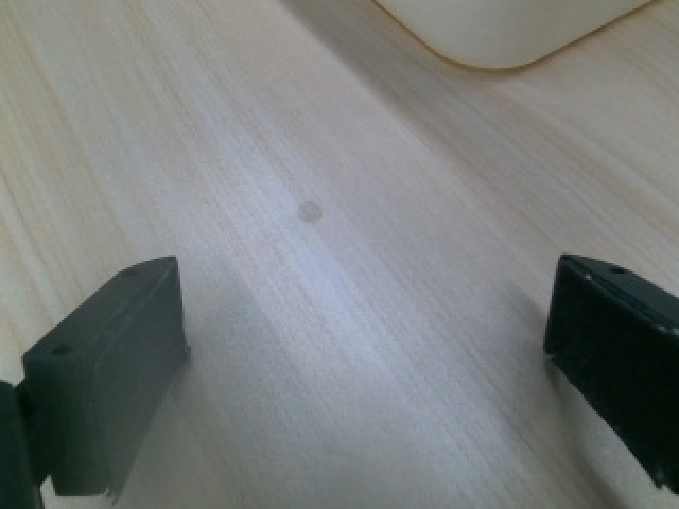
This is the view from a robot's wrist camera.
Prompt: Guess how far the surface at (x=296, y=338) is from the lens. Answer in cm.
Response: Around 10.2 centimetres.

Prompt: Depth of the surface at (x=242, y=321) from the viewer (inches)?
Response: The depth is 4.1 inches.

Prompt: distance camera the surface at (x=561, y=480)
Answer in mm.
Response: It's roughly 89 millimetres from the lens.

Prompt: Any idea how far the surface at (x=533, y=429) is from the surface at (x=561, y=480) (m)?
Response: Straight line: 0.010 metres.

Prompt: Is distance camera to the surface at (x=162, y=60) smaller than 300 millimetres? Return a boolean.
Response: true

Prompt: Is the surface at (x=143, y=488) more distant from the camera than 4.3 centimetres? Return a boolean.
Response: true

